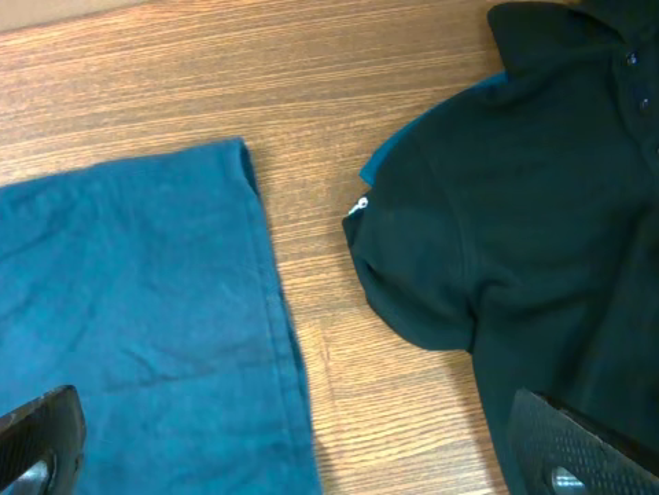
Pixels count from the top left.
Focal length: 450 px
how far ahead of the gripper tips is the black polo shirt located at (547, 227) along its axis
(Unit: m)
0.212 meters
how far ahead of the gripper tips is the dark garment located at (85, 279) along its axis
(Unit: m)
0.204 meters
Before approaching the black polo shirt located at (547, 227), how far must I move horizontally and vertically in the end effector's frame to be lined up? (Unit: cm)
16.4 centimeters right / 4.4 centimeters down
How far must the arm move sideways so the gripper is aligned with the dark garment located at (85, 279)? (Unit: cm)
15.8 centimeters left
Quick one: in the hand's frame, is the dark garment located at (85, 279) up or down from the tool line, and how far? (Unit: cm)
8.1 centimeters down
